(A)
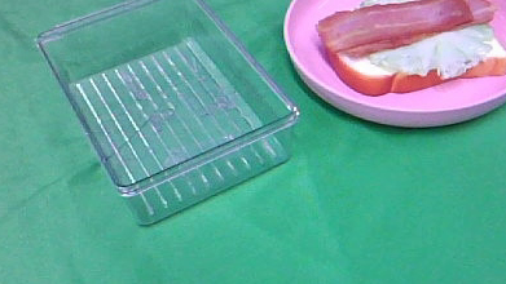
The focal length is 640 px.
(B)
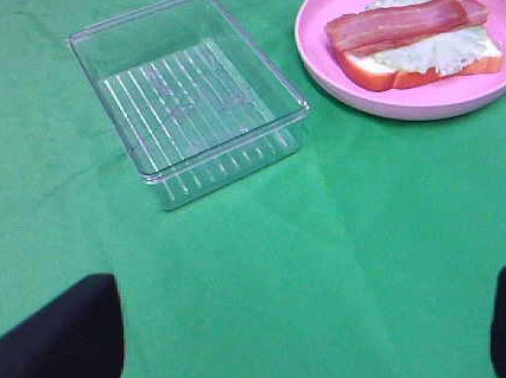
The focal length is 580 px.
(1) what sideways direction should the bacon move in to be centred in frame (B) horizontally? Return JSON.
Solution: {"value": "left"}
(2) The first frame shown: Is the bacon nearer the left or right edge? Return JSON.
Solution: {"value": "right"}
